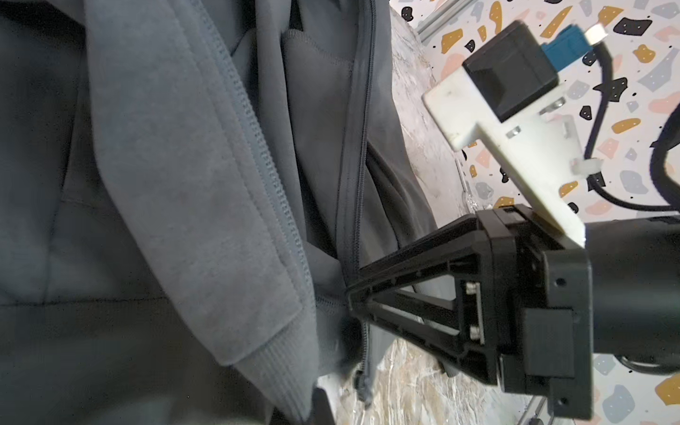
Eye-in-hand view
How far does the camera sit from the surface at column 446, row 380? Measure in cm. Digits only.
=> 33.4
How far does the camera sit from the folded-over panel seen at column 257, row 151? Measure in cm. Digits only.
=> 8.7
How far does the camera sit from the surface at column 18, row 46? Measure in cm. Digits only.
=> 11.9
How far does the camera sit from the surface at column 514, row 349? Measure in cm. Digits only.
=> 14.6
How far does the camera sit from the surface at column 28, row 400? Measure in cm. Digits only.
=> 8.6
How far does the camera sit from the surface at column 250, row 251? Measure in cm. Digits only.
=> 8.4
